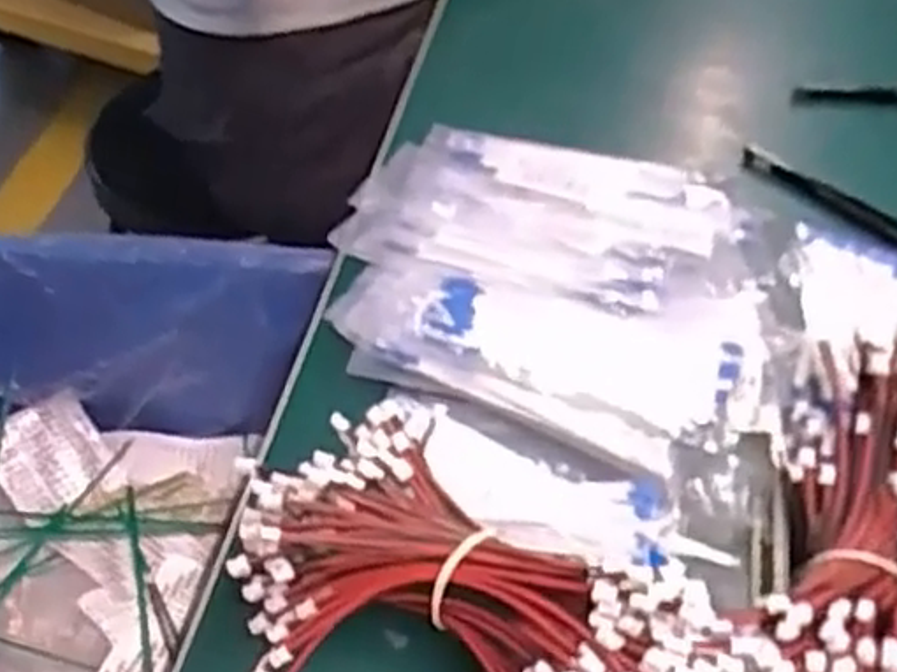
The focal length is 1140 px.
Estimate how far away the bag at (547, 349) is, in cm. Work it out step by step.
Opposite edges: (331, 320), (762, 371)
Real size ≈ 19.0 cm
Size in the image = sqrt((762 - 331)^2 + (371 - 320)^2) = 434 px
Distance from the camera = focal length * real size / size in the image = 1140 * 19.0 / 434 = 49.9 cm
